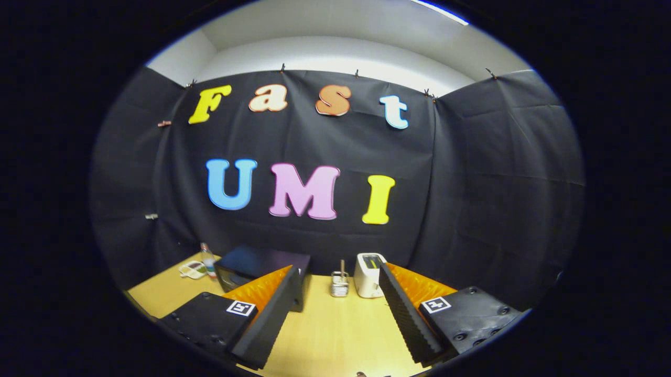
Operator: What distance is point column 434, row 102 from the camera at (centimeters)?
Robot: 99.1 centimeters.
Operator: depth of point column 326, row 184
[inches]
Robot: 36.0 inches.
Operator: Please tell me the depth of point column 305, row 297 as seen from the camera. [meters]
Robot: 0.554 meters.
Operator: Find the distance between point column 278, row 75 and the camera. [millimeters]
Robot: 807 millimeters.
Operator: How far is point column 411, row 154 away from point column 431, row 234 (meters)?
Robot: 0.615 meters.
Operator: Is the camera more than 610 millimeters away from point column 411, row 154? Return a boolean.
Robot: True
